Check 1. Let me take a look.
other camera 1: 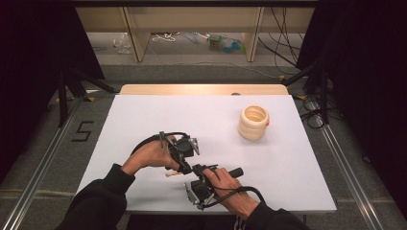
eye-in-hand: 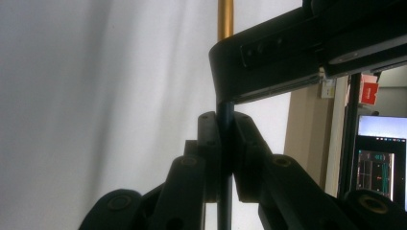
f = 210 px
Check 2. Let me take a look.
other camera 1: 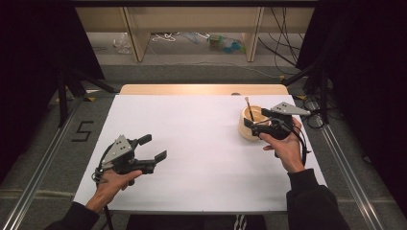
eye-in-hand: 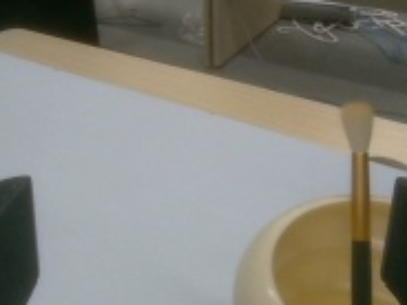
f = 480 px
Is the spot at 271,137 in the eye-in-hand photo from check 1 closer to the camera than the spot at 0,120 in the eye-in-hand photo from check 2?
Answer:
Yep.
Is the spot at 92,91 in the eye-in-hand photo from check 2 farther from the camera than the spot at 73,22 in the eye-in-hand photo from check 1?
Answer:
Yep.
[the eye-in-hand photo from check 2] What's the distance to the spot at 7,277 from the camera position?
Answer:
77mm.
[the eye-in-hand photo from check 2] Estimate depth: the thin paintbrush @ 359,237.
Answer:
197mm.
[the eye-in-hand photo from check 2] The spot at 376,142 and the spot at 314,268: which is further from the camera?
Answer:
The spot at 376,142.
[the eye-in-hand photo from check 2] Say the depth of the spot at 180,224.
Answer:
331mm.
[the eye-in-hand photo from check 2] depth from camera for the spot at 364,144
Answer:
196mm.
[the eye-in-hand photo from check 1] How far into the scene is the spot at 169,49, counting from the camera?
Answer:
156mm.
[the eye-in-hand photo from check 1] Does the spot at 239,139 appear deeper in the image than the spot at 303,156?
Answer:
Nope.
